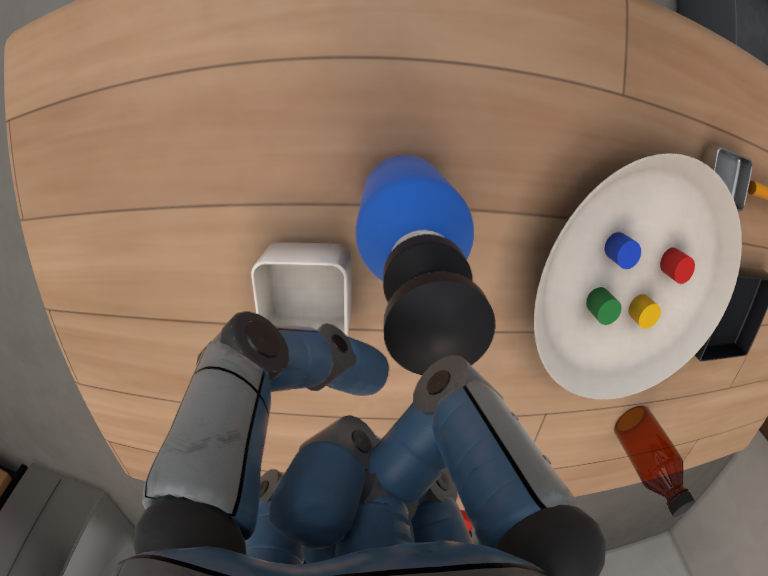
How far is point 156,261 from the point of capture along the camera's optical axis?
324 mm

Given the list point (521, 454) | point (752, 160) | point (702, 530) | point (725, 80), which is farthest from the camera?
point (702, 530)

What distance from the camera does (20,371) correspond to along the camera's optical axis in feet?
4.61

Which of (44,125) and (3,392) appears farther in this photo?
(3,392)

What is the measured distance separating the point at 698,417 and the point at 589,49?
0.58 meters

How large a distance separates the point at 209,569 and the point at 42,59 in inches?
18.20

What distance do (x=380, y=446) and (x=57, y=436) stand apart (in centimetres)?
274.1

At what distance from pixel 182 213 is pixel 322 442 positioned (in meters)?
0.30

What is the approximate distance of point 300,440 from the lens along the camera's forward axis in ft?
1.41

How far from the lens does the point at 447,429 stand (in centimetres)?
6.5

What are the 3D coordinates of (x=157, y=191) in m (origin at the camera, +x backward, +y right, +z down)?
(-0.294, -0.205, -0.087)

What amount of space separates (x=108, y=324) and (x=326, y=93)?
1.141 feet

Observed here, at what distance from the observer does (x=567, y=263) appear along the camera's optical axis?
0.31 meters

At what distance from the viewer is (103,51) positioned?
0.756 ft

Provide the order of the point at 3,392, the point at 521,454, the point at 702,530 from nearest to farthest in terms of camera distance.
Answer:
1. the point at 521,454
2. the point at 3,392
3. the point at 702,530

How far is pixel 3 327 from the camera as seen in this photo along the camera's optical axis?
127.6 cm

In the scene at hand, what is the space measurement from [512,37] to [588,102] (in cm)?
8.5

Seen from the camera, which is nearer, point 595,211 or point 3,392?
point 595,211

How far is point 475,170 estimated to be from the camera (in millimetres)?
292

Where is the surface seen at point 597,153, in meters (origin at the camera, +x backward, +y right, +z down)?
(-0.282, 0.187, -0.118)

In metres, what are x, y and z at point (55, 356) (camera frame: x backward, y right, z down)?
(-1.341, -1.603, 0.334)

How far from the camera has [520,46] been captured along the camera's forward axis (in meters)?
0.24

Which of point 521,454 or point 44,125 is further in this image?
point 44,125
